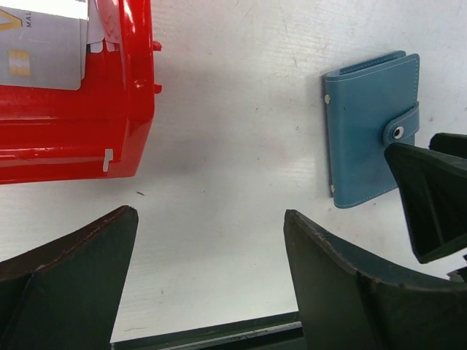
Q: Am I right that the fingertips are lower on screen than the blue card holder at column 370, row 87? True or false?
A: true
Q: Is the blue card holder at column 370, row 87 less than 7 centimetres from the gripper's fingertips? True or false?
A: false
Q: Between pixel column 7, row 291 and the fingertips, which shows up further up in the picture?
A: the fingertips
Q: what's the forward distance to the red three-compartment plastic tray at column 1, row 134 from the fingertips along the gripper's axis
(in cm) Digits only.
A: 2.7
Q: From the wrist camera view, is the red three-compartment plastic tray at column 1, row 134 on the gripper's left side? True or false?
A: true
